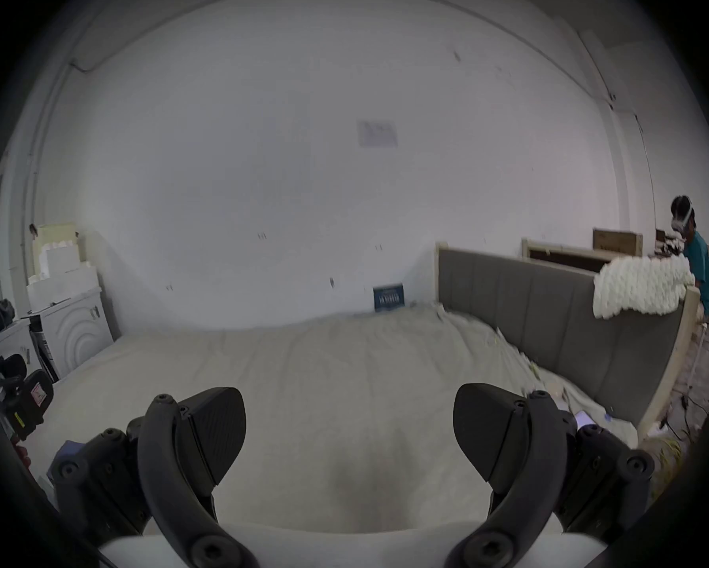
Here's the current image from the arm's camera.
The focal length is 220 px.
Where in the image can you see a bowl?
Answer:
I can't tell, because I don't see any bowl.
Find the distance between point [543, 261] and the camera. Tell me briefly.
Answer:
About 122.1 centimeters.
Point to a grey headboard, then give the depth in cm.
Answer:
[547, 319], 48.6 centimeters
